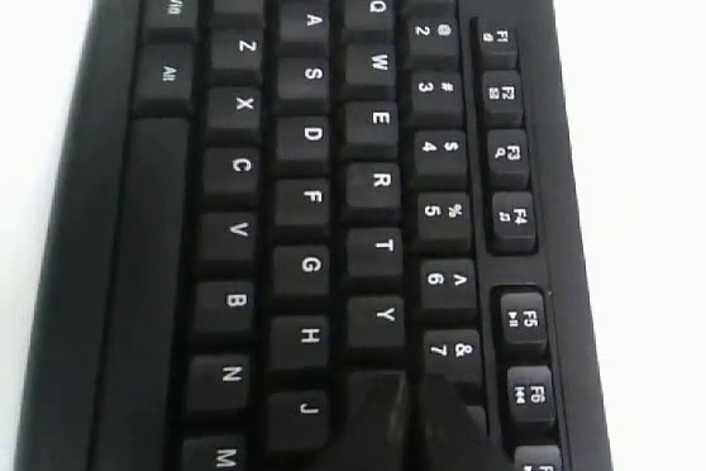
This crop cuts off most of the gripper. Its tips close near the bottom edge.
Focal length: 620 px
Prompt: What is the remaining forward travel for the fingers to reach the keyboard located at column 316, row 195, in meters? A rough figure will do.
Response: 0.07 meters.

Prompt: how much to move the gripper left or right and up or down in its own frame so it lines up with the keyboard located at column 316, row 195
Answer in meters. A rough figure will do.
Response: You'd move 0.02 meters left and 0.04 meters up.

